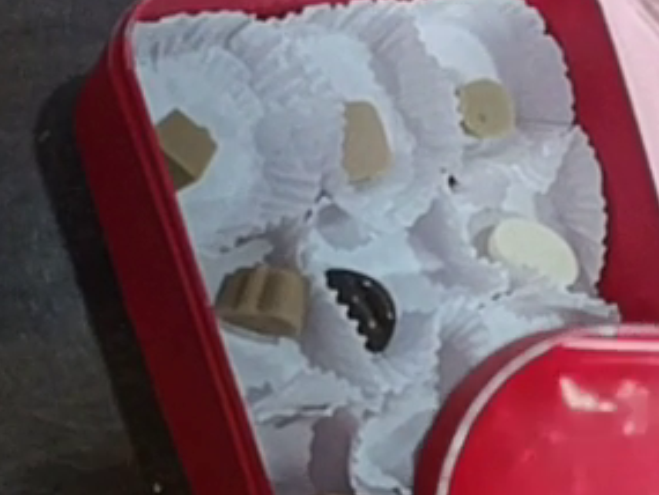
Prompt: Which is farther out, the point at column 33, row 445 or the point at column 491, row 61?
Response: The point at column 491, row 61 is farther.

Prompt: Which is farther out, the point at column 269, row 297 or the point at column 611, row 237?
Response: The point at column 611, row 237 is farther.

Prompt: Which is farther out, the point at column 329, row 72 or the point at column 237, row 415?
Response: The point at column 329, row 72 is farther.

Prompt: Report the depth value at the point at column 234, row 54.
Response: Somewhere near 9.5 in.

